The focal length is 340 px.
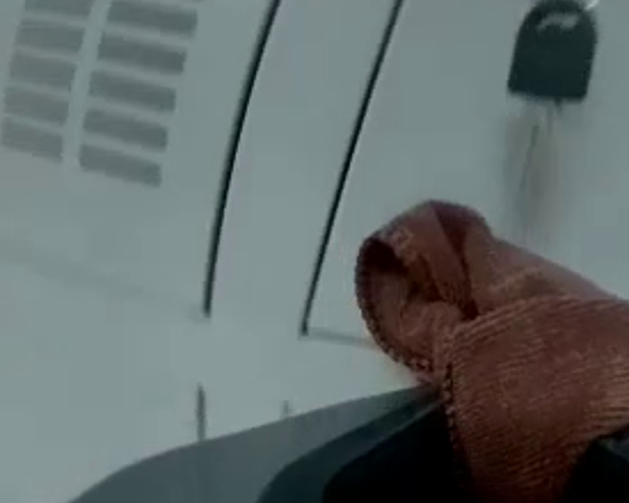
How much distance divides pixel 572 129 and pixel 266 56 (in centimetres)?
9.3

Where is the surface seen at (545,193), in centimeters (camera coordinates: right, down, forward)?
(7.0, -1.8, 9.0)

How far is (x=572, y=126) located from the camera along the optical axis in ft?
0.27

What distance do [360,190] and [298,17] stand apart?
4.9cm

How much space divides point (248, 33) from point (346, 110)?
0.03 metres

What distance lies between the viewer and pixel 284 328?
0.11 metres

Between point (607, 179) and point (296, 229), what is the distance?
0.10 m

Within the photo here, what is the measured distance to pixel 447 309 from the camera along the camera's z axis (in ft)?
0.32

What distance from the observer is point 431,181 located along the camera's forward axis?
3.66 inches

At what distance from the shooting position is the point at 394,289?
0.11 meters

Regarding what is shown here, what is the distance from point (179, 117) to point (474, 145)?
0.268ft

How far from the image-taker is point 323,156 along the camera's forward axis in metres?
0.09

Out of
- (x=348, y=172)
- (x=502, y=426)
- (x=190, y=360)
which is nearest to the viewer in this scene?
(x=502, y=426)

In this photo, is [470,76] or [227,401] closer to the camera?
[470,76]

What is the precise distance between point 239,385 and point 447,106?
11.2 cm

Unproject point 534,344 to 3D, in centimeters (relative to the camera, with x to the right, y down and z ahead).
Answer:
(5.1, 2.4, 7.1)

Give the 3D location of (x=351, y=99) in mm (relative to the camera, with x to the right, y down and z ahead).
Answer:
(8, -40, 88)

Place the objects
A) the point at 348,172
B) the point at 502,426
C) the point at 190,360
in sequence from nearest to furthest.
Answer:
the point at 502,426
the point at 348,172
the point at 190,360

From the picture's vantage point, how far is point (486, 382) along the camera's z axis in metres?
0.08

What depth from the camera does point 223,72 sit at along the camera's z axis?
0.09 metres

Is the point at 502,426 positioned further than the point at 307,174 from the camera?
No

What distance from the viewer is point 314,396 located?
0.12 m
